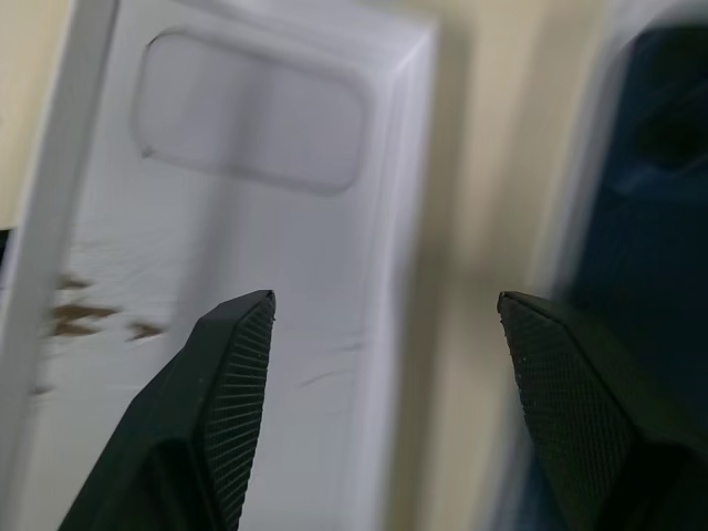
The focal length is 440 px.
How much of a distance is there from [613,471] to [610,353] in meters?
0.02

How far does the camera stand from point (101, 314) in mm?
140

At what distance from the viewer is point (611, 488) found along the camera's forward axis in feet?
0.20

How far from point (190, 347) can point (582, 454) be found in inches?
2.56

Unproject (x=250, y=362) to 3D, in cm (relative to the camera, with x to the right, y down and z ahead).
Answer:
(-1.8, 1.8, 8.0)

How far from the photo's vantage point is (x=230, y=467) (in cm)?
6.8

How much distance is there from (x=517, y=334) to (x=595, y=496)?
0.114 feet

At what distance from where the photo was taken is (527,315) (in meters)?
0.09

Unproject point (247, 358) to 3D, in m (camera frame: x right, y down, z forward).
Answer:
(-0.018, 0.017, 0.078)

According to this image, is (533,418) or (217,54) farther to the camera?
(217,54)

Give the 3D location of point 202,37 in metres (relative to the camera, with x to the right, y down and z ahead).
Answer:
(-0.050, -0.078, 0.148)

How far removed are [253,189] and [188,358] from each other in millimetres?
91

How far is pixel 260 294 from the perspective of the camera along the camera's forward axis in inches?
3.90

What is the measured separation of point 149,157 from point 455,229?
10.8cm

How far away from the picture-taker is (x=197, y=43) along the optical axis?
0.485 feet

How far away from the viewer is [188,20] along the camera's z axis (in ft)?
0.48

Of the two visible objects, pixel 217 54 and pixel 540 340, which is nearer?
pixel 540 340

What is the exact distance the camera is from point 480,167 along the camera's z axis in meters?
0.16

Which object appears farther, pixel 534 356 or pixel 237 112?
pixel 237 112

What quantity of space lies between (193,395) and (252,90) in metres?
0.12

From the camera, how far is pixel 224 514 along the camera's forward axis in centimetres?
6.4
